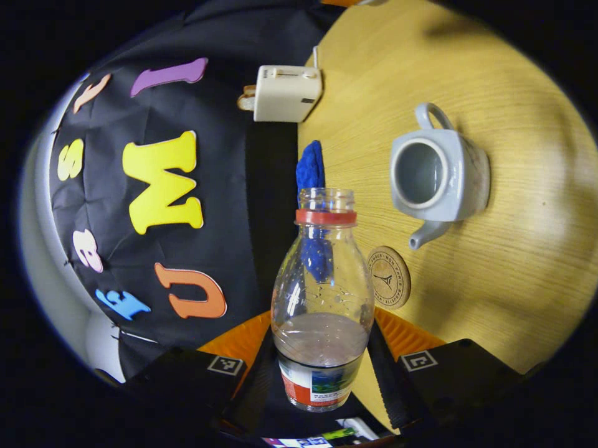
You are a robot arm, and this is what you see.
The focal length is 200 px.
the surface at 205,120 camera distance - 48.6 centimeters
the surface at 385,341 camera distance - 7.7 centimeters
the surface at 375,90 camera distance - 17.8 centimeters
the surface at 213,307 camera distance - 64.0 centimeters
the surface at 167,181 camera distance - 52.0 centimeters
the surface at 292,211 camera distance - 61.8 centimeters
